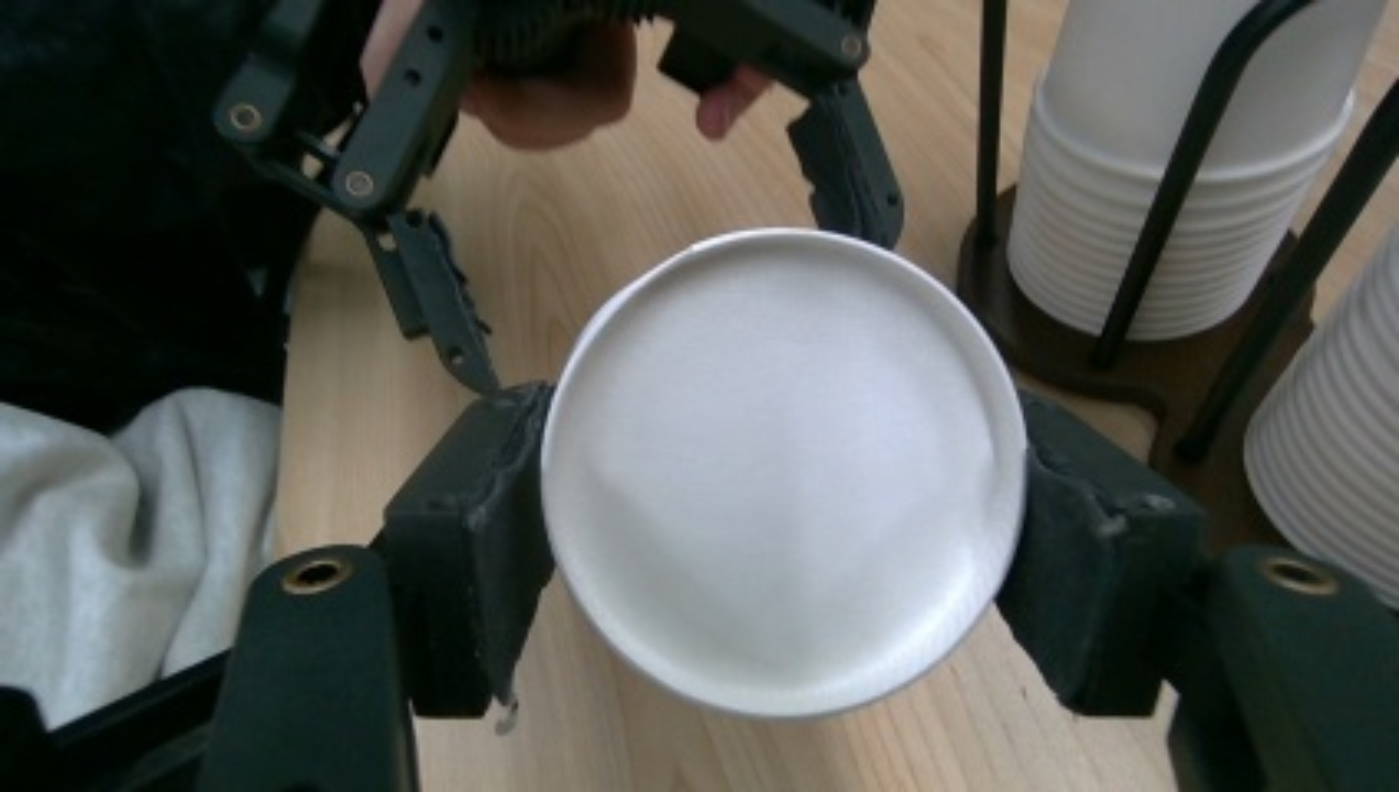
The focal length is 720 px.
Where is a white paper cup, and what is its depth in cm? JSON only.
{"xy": [783, 437], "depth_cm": 8.3}
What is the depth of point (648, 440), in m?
0.083
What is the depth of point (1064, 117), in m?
0.195
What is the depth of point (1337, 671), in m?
0.054
